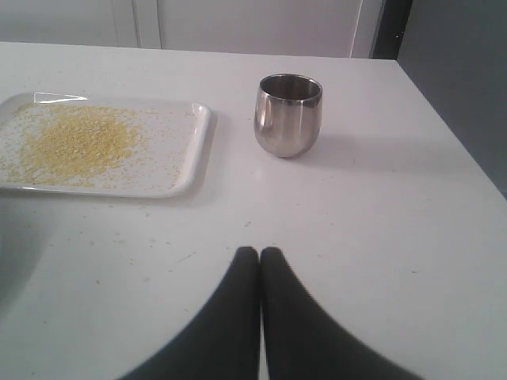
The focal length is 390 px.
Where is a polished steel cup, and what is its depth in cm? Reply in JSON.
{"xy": [293, 126], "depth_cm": 41.3}
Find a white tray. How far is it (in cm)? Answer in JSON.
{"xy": [159, 170], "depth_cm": 42.0}
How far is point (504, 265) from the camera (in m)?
0.336
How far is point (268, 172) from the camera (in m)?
0.427
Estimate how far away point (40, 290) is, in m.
0.296
